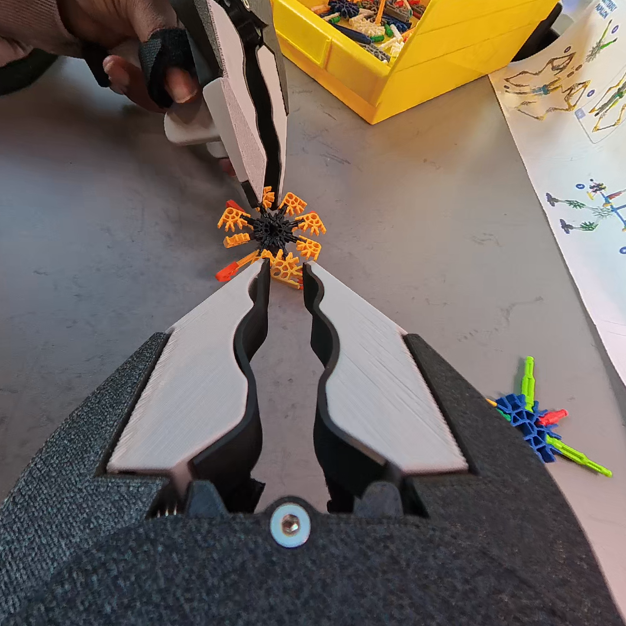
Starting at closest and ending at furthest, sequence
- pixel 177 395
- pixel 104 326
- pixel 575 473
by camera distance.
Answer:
pixel 177 395
pixel 104 326
pixel 575 473

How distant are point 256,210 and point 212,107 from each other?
71 mm

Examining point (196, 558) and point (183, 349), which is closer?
point (196, 558)

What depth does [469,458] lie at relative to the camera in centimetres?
6.9

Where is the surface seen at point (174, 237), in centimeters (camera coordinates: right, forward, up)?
(-8.8, 21.3, 4.8)

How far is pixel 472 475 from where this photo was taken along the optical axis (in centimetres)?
6.6

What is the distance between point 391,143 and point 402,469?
1.019 feet

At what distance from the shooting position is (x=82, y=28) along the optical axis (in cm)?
20.7

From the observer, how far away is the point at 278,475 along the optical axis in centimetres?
16.4

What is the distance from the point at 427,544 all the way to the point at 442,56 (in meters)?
0.36

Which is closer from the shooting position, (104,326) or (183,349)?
(183,349)

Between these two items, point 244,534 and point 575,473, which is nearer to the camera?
point 244,534

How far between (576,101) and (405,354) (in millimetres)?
441

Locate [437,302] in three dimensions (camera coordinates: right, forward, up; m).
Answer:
(0.080, 0.237, 0.007)

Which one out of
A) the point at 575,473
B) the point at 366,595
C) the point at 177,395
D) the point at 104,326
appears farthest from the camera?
the point at 575,473

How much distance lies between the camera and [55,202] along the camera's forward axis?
0.20 meters

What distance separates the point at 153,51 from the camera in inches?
7.00

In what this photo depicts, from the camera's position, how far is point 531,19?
37.1cm

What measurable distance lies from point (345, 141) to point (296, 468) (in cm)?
26.1

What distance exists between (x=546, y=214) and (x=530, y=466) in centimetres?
31.0

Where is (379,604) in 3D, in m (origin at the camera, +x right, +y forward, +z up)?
(0.008, 0.046, -0.037)

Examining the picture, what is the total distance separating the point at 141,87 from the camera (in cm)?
21.1

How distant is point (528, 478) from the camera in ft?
0.22
